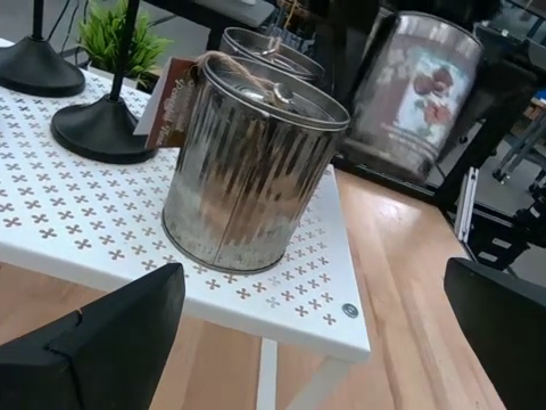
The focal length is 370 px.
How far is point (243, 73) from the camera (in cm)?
17.6
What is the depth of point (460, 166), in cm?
74.0
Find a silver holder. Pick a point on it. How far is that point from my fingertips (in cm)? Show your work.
Where the fingertips would meet: pixel (312, 273), depth ~ 11.0 cm
Silver holder: pixel (253, 172), depth ~ 16.3 cm
Forward = object depth - fingertip depth = 16.3 - 11.0 = 5.3 cm
Right of the fingertips ~ -2.1 cm
Down from the fingertips ~ -3.5 cm
Straight-line distance = sqrt(forward**2 + right**2 + down**2) = sqrt(5.3**2 + (-2.1)**2 + (-3.5)**2) = 6.7 cm
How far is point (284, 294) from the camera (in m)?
0.20
